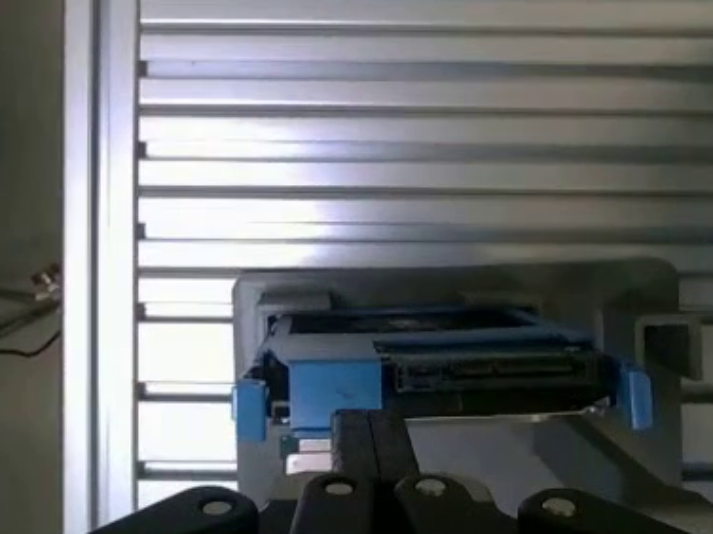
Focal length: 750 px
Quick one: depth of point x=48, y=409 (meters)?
Roughly 1.202 m.

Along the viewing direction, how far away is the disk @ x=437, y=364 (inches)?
8.6 in from the camera.

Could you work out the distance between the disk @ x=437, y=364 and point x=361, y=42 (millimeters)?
Just about 198 mm.

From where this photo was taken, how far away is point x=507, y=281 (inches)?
I'd estimate 14.6 in.

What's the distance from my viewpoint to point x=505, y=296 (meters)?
I'd say 0.370 m.

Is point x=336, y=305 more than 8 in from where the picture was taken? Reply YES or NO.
YES

